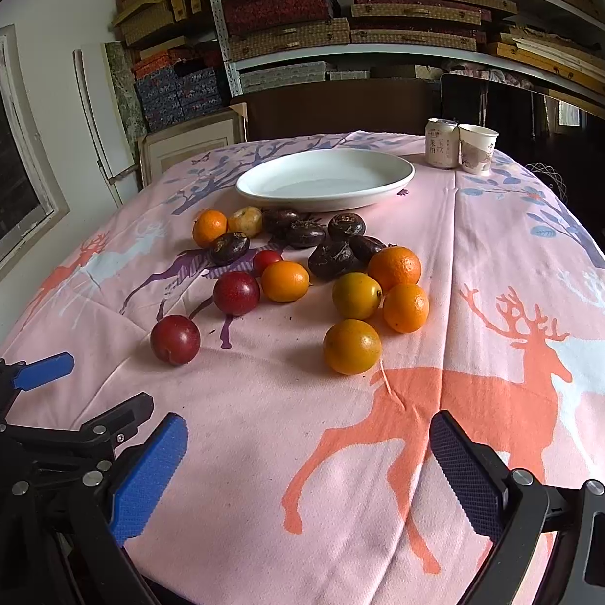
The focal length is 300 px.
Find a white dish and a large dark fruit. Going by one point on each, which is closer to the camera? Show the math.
White dish: at (328, 180), depth ≈ 42.7 cm
Large dark fruit: at (230, 246), depth ≈ 30.6 cm
Depths: 30.6 < 42.7
Closer to the camera: large dark fruit
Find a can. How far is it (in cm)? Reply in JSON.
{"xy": [443, 134], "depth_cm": 40.2}
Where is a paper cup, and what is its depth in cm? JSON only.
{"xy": [478, 140], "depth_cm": 36.9}
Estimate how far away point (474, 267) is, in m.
0.261
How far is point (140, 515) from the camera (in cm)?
6.7
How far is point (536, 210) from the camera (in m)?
0.310
